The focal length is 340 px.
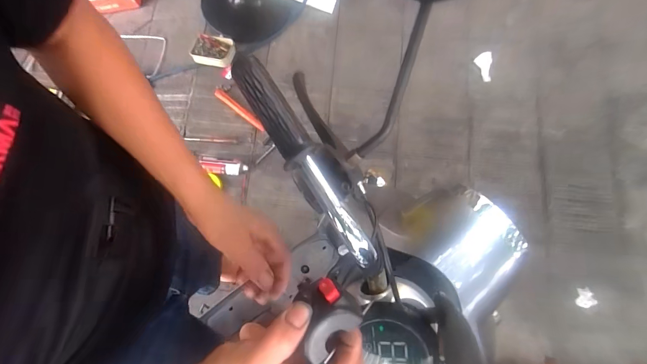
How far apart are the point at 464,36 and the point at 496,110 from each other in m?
0.348

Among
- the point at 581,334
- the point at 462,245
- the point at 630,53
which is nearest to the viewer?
the point at 462,245

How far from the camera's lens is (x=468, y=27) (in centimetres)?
143.7

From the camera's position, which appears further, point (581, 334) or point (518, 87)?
point (518, 87)

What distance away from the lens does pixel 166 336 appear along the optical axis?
1.520ft

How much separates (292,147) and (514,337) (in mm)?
1130

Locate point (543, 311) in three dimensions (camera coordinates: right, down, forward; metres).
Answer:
(0.849, 0.500, 1.298)

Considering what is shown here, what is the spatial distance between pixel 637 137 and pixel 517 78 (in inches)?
20.54

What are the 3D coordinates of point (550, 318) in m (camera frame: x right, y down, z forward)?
(0.866, 0.520, 1.279)

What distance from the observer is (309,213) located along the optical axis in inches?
52.71

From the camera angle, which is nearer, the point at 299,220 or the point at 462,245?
the point at 462,245

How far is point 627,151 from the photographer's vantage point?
1.376 m

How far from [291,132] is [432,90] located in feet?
1.971

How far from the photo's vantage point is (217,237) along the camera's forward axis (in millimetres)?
356

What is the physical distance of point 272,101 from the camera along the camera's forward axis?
1391mm

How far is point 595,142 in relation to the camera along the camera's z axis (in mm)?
1348

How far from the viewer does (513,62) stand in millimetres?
1428

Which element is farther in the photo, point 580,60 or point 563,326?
point 580,60

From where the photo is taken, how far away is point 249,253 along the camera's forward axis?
359 mm

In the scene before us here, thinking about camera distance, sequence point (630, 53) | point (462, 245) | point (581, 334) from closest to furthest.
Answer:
1. point (462, 245)
2. point (581, 334)
3. point (630, 53)

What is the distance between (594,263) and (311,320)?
148.9 cm

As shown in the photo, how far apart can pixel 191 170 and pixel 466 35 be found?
145.8 cm

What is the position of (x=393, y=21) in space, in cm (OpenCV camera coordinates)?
(29.7, -67.7, 142.2)
